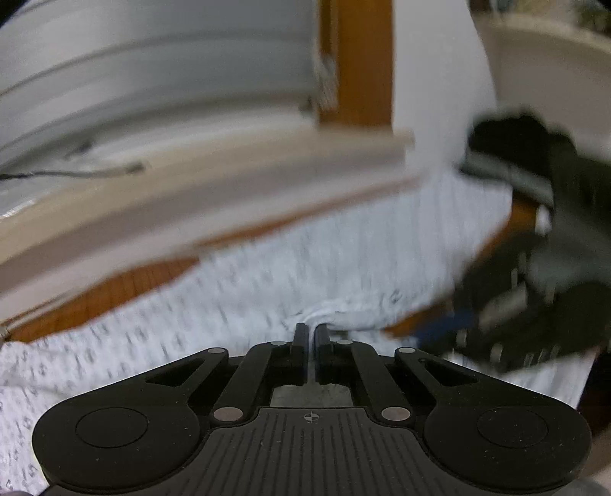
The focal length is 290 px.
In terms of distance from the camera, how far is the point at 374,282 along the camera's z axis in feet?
0.892

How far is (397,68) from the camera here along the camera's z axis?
0.411 metres

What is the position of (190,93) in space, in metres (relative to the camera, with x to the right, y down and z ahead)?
(-0.169, -0.232, 0.319)

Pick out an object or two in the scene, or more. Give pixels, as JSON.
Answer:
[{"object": "garment", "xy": [343, 312]}]

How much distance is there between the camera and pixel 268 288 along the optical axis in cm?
26.2

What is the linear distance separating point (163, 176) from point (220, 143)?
0.369 feet

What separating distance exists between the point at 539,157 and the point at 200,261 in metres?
0.742

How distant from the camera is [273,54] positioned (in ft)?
1.175

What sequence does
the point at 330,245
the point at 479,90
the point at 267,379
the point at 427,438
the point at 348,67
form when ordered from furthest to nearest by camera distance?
the point at 479,90
the point at 348,67
the point at 330,245
the point at 267,379
the point at 427,438

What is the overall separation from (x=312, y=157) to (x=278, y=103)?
0.154 meters

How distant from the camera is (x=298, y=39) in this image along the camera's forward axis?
14.35 inches

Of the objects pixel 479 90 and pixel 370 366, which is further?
pixel 479 90

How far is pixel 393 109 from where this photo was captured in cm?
45.2

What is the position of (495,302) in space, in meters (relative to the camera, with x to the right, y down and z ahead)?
(0.118, 0.027, 0.156)

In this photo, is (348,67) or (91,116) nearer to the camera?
(91,116)

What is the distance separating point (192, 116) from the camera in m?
0.350

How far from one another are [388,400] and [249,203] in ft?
1.143

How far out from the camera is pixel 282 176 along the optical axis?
39.0 cm
